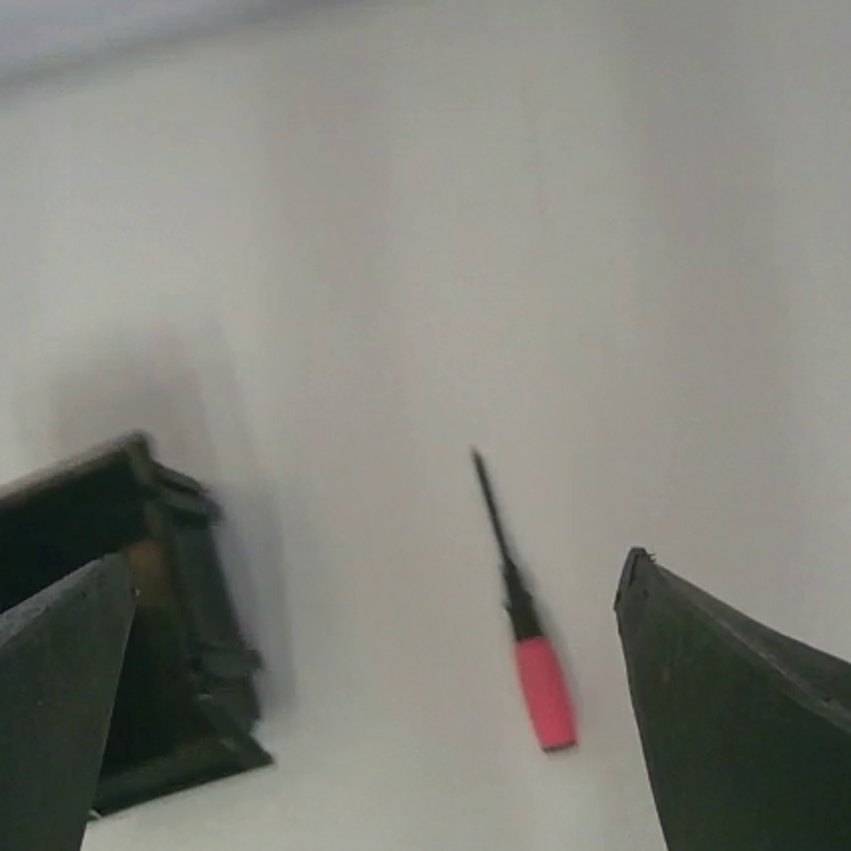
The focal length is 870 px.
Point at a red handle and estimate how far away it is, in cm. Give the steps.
Pixel: (536, 661)
Edge pixels: (532, 639), (559, 746)
Span in the image = √((559 - 532)² + (746 - 639)²) = 110 px
Actual span ≈ 5.3 cm
Distance = focal length · actual span / span in the image = 870 · 5.3 / 110 = 41.9 cm
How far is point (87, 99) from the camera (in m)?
0.567
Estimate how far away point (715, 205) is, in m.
0.455
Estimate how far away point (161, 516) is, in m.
0.422
